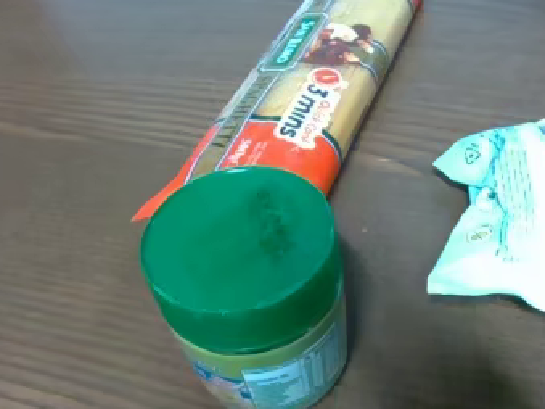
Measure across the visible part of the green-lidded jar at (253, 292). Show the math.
True span ~ 5.9 cm
Endpoints: (167, 321), (341, 263)
Span in pixels = sqrt((341 - 167)**2 + (321 - 263)**2) = 183 px
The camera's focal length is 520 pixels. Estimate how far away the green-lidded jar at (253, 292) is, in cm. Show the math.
Distance from the camera = focal length * true span / span in pixels = 520 * 5.9 / 183 = 16.8 cm
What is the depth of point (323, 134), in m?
0.28
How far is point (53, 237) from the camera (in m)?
0.29
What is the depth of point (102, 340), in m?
0.25
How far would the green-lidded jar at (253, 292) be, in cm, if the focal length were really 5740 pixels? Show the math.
Distance from the camera = focal length * true span / span in pixels = 5740 * 5.9 / 183 = 185.1 cm
